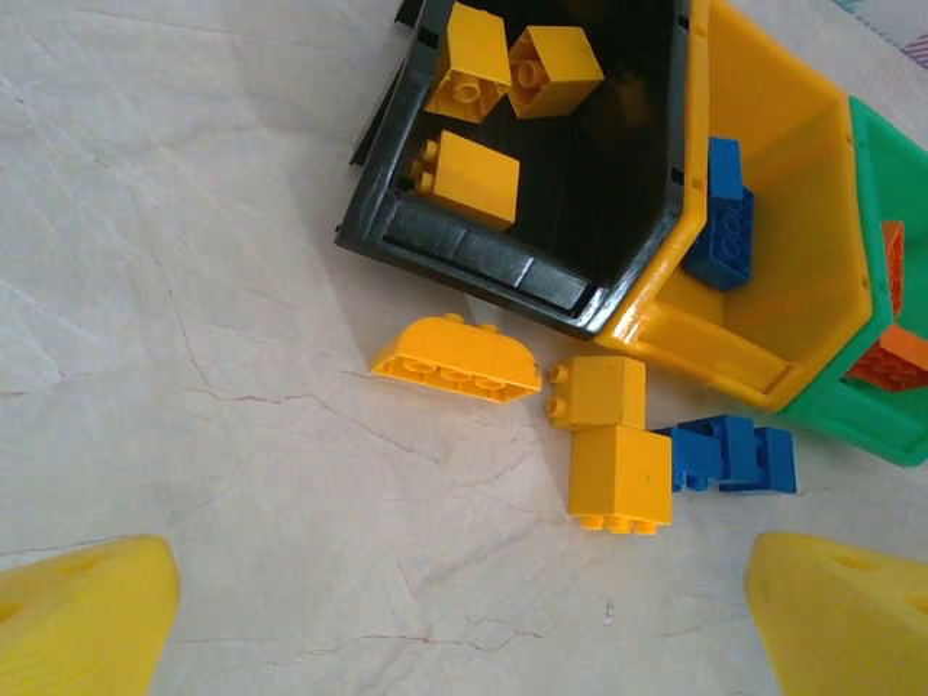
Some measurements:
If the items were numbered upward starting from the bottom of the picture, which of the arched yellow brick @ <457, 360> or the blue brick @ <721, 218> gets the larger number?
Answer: the blue brick
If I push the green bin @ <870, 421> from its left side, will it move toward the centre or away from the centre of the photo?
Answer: away from the centre
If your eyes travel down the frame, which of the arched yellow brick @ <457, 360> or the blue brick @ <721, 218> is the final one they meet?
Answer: the arched yellow brick
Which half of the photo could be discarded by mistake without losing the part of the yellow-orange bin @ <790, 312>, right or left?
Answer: left
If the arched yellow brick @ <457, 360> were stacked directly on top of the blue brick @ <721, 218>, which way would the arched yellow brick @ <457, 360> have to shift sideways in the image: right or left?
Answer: right
